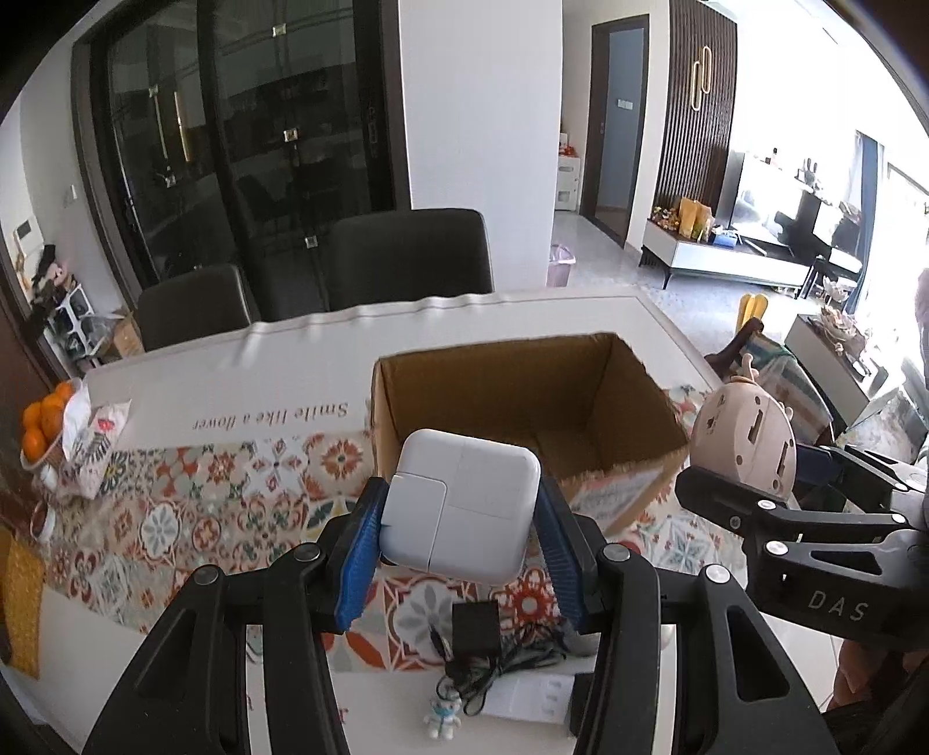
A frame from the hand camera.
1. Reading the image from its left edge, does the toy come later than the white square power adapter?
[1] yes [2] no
1
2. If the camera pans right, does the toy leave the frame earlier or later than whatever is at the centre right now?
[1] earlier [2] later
2
